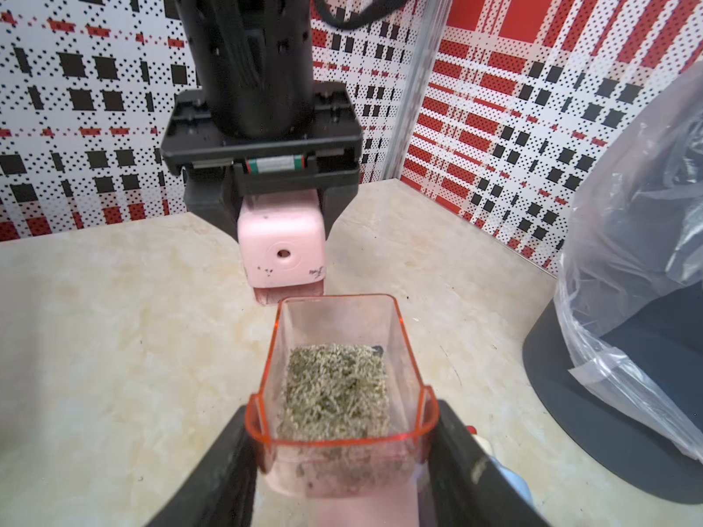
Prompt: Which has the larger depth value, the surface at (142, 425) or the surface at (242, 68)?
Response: The surface at (142, 425).

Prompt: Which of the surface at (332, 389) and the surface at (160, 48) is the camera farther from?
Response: The surface at (160, 48).

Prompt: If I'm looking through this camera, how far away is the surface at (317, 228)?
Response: 0.182 m.

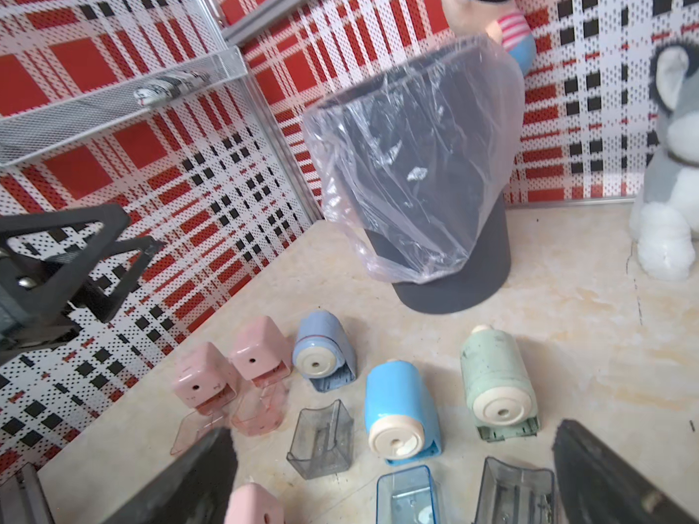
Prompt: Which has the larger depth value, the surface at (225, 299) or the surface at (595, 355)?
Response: The surface at (225, 299).

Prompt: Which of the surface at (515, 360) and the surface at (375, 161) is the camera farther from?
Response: The surface at (375, 161).

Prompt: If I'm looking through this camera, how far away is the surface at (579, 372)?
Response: 0.314 m.

